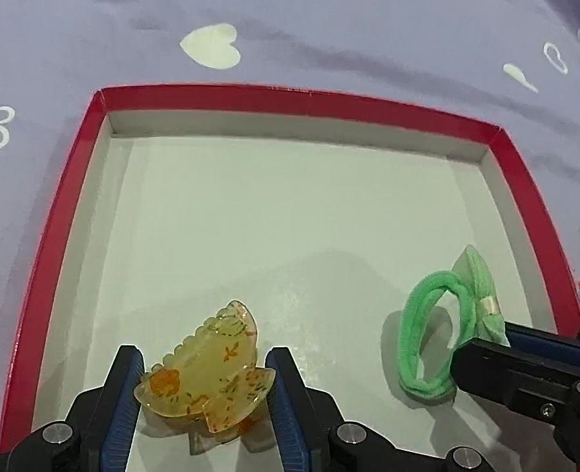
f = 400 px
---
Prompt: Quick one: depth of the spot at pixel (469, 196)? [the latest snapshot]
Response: Roughly 0.197 m from the viewpoint.

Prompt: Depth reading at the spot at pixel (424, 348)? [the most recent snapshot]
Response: Around 0.146 m.

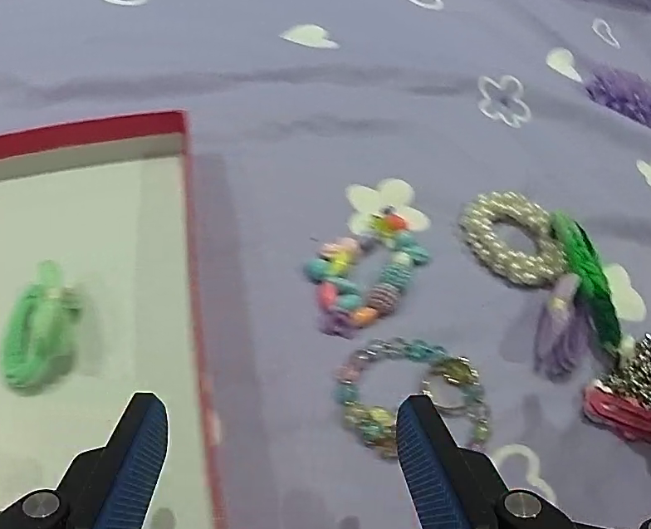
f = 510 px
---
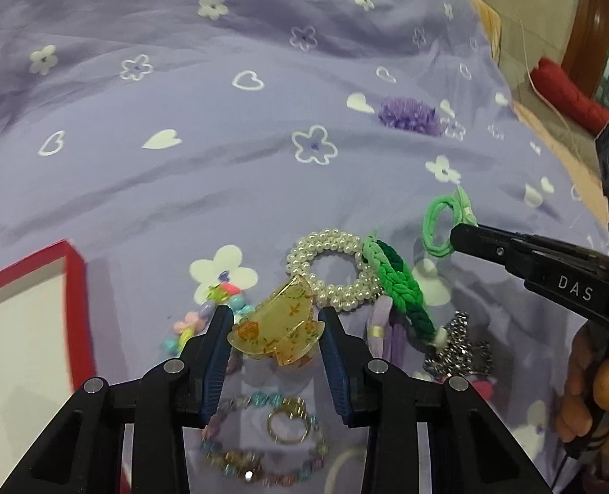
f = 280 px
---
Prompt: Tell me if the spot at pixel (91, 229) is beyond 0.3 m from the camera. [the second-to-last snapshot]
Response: no

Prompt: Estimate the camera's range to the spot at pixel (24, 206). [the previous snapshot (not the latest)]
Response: The camera is 0.234 m from the spot at pixel (24, 206).

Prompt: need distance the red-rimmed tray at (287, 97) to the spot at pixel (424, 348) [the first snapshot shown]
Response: 0.123 m

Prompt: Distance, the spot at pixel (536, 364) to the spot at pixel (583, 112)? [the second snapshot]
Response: About 0.224 m.

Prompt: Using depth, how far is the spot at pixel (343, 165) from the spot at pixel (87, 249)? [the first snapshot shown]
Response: Around 0.121 m.

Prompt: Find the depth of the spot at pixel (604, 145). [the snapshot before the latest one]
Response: Close to 0.339 m.

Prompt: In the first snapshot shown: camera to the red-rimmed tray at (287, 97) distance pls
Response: Around 0.178 m.

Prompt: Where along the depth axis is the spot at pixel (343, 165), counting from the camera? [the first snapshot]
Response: 0.188 m.

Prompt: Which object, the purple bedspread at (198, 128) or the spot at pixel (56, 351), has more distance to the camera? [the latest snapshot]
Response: The purple bedspread at (198, 128) is farther.

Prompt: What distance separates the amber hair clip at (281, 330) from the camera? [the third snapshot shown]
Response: Approximately 0.109 m.

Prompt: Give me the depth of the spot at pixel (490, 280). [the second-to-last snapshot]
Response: Its depth is about 0.248 m.

